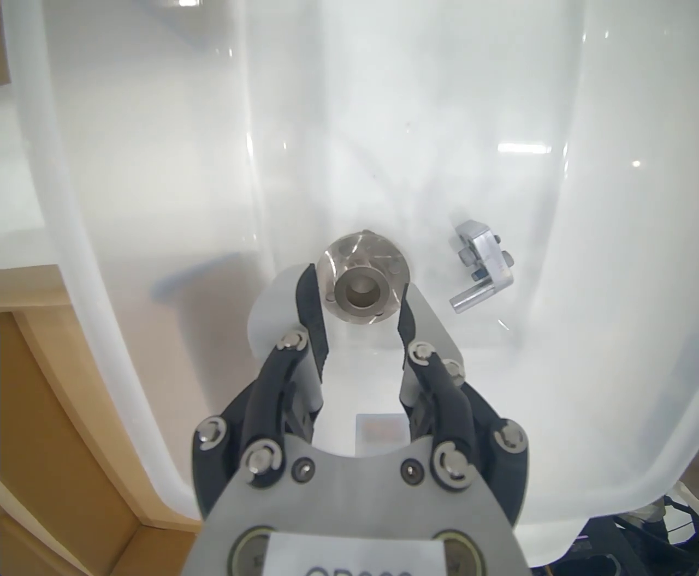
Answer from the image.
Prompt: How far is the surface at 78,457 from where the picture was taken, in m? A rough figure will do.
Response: 0.22m

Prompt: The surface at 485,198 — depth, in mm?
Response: 142mm

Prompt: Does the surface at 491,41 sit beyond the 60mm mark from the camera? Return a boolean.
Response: true

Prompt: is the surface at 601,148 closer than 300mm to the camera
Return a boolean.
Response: true

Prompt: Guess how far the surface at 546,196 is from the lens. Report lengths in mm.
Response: 140mm

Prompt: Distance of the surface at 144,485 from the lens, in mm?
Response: 244mm

